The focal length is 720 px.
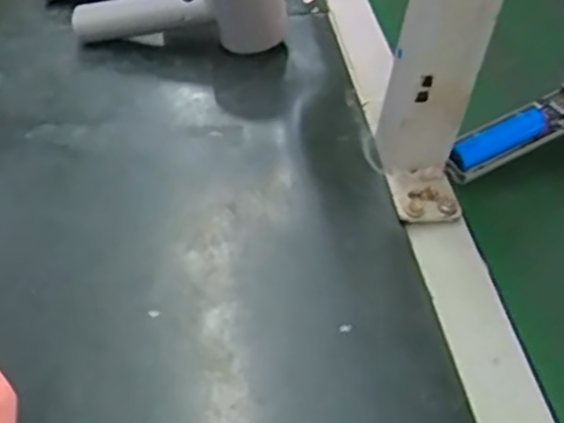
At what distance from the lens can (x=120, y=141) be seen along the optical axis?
0.499 m

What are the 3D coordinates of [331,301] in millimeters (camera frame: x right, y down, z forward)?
(27, 49, 388)

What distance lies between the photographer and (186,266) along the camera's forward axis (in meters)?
0.408

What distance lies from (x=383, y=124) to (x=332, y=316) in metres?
0.137

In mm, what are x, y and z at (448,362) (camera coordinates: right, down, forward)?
(84, 76, 358)

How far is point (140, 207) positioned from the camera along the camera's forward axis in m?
0.447

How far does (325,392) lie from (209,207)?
142 millimetres

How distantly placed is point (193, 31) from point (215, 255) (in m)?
0.219

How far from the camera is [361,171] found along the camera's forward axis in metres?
0.459

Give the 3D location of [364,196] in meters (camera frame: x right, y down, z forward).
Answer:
(0.051, -0.009, 0.441)

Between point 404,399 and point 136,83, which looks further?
point 136,83

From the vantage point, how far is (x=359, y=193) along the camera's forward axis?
443 millimetres

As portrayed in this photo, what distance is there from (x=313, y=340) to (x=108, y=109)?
247 millimetres

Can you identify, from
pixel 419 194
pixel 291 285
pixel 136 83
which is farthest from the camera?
pixel 136 83

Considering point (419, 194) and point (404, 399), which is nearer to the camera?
point (404, 399)

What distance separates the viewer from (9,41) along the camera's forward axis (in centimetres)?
56.6

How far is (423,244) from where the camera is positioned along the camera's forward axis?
41.5cm

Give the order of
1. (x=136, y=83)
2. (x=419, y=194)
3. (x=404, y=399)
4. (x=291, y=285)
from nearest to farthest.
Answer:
(x=404, y=399)
(x=291, y=285)
(x=419, y=194)
(x=136, y=83)

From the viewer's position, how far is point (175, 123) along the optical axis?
0.509 metres

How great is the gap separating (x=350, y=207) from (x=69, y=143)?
0.198 meters

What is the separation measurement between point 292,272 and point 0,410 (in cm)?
20.0

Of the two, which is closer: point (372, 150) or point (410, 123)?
point (410, 123)

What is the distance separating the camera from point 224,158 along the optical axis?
1.565 feet
